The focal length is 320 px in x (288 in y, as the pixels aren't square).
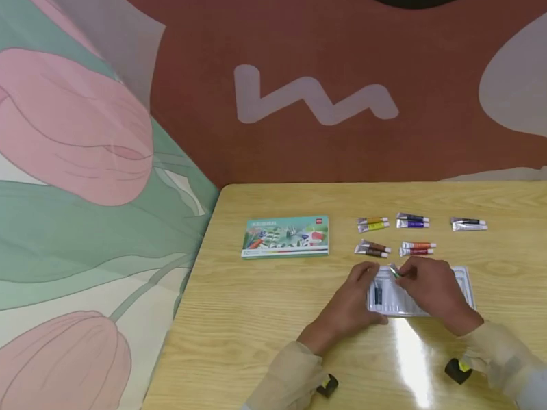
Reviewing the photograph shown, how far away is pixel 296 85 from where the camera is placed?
523 mm

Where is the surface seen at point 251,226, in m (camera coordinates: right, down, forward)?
(-0.045, 0.052, 0.730)

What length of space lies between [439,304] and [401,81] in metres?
0.368

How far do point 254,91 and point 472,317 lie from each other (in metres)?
0.510

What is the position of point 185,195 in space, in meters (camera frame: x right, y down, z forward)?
(-0.181, -0.024, 0.729)

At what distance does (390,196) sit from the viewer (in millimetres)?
689

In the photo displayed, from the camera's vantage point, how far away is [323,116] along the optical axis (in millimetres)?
568

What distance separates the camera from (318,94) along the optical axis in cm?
52.7

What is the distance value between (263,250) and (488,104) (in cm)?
51.7

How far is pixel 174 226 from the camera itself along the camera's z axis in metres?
0.698

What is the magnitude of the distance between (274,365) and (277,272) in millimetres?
218

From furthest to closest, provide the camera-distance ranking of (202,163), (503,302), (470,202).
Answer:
(202,163), (470,202), (503,302)

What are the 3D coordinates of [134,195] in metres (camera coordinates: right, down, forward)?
(-0.233, -0.021, 0.606)

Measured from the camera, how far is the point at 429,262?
1.543 feet

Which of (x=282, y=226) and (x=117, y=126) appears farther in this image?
(x=282, y=226)

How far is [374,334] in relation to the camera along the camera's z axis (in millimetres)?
549

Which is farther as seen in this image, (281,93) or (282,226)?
(282,226)

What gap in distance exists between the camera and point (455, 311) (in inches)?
16.28

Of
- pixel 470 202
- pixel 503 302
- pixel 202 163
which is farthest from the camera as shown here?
pixel 202 163

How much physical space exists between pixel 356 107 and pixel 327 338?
16.19 inches

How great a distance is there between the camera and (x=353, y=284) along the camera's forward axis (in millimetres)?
551

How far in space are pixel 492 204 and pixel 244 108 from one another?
1.777ft
